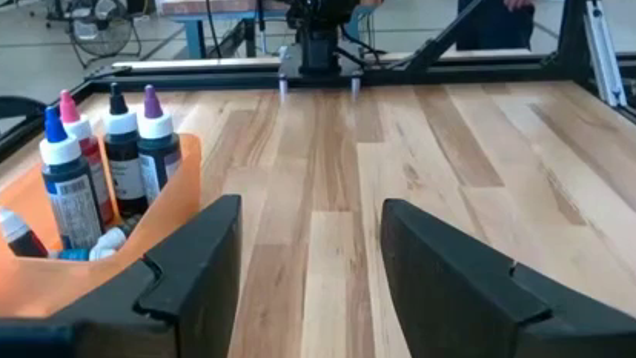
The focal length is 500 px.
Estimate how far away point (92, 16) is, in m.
4.233
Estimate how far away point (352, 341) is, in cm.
30.2
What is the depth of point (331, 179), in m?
0.491
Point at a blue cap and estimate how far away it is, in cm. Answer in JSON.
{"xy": [51, 117], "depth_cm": 36.4}
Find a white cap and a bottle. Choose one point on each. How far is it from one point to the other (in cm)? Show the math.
White cap: pixel (62, 152), depth: about 36.7 cm
Bottle: pixel (68, 185), depth: about 37.3 cm
Difference across the image: about 2.4 cm
Depth difference = 37.3 - 36.7 = 0.6 cm
Total distance = sqrt(difference across the image^2 + depth difference^2) = sqrt(2.4^2 + 0.6^2) = 2.5 cm
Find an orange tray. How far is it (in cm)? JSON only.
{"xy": [14, 286], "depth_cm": 30.1}
